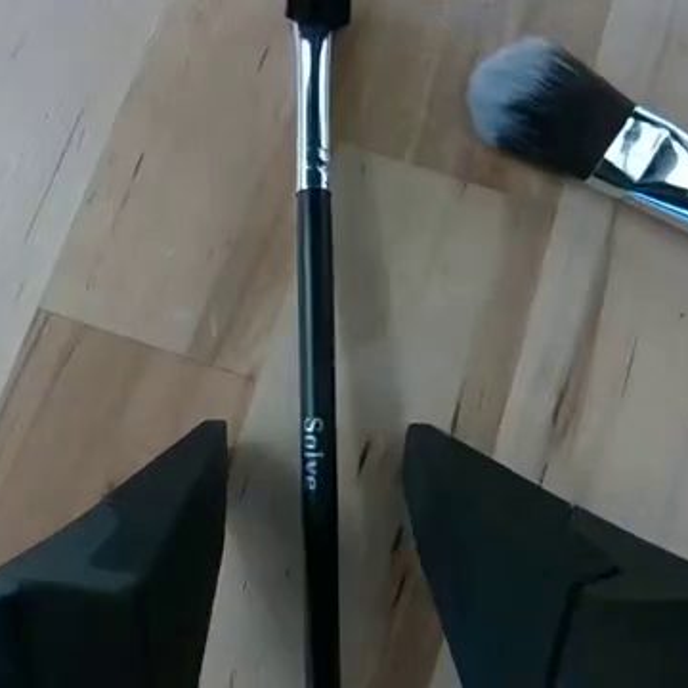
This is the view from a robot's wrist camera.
Input: For alignment with the thin black brush at (316, 287), how much vertical motion in the tool frame does the gripper need?
A. 1in down
B. 1in up
Output: B. 1in up
Input: How far is the thin black brush at (316, 287) from me, looking through this camera?
A. 4in
B. 3in
Output: A. 4in
